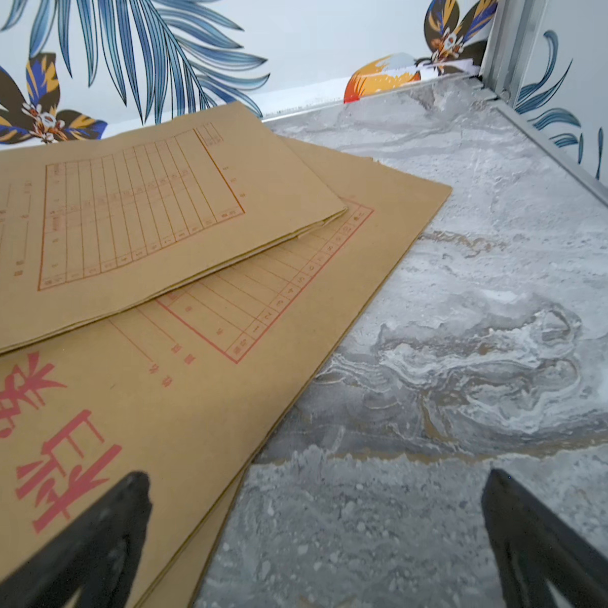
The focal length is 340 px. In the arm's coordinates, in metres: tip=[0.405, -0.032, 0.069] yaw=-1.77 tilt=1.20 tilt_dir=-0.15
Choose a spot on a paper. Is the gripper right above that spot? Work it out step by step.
Paper: pixel (4, 248)
Spot straight below the gripper: (336, 533)
Error right in the picture ~ -0.234 m
Error up in the picture ~ 0.160 m
Picture right, in the arm's axes = (cos(yaw), sin(yaw)) = (cos(-1.77), sin(-1.77)) = (-0.198, -0.980)
Picture up, in the arm's axes = (-sin(yaw), cos(yaw)) = (0.980, -0.198)
Move = error right * picture right + error up * picture up = -0.234 * (-0.198, -0.980) + 0.160 * (0.980, -0.198) = (0.203, 0.198) m
Goal = tip + move = (0.405, -0.032) + (0.203, 0.198) = (0.608, 0.166) m
Length of the move = sqrt(0.203**2 + 0.198**2) = 0.284 m
Lined up (within 0.02 m)? 0.284 >= 0.02, so no
